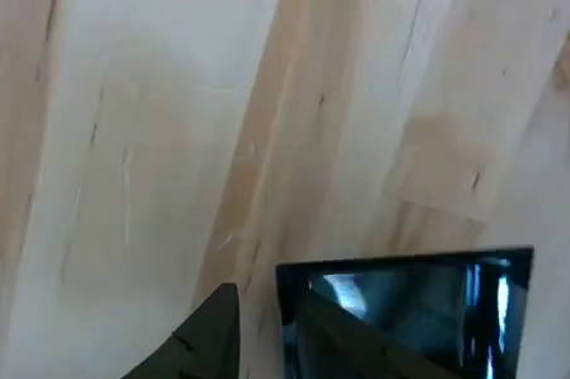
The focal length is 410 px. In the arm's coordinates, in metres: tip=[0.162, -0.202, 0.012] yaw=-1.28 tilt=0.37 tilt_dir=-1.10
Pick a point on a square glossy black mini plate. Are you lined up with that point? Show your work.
Square glossy black mini plate: at (403, 324)
Going straight down, the gripper lands at: (260, 292)
Error right in the image ≈ 0.043 m
Error up in the image ≈ -0.014 m
Image right, in the arm's axes = (cos(yaw), sin(yaw)) = (cos(-1.28), sin(-1.28)) = (0.287, -0.958)
Image up, in the arm's axes = (-sin(yaw), cos(yaw)) = (0.958, 0.287)
Move = error right × image right + error up × image up = 0.043 × (0.287, -0.958) + (-0.014) × (0.958, 0.287) = (-0.001, -0.045) m
Goal = tip + move = (0.162, -0.202) + (-0.001, -0.045) = (0.161, -0.247) m
Distance to move = √((-0.001)² + (-0.045)²) = 0.045 m
Lined up (within 0.02 m)? 0.045 ≥ 0.02, so no
